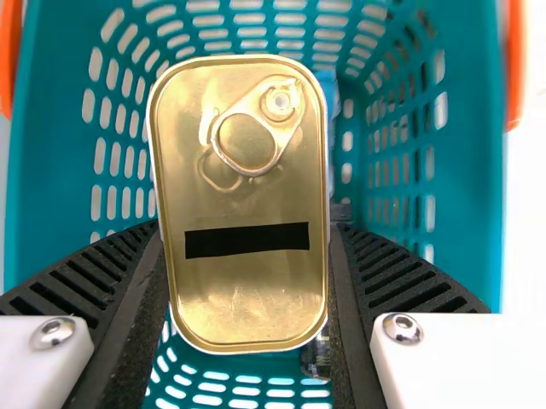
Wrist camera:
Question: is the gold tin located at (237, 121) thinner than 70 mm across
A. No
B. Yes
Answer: B. Yes

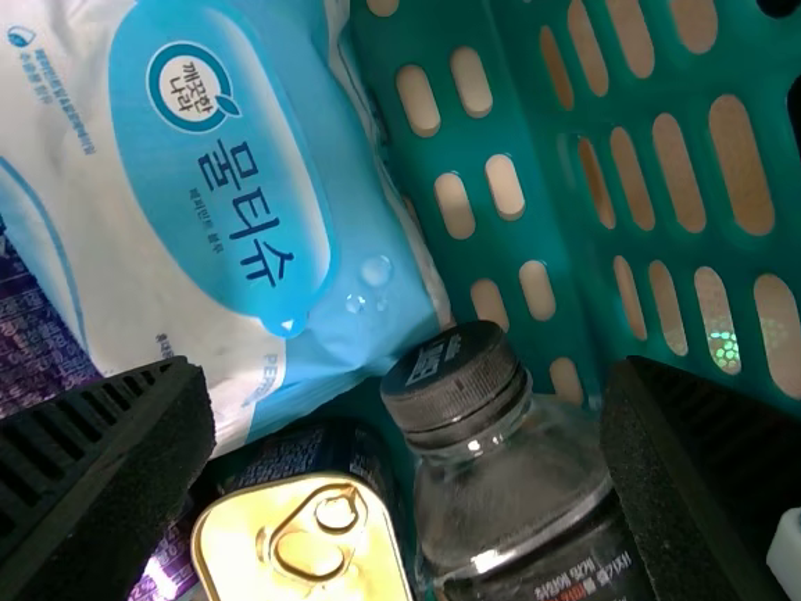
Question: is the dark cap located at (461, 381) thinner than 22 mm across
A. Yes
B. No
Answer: B. No

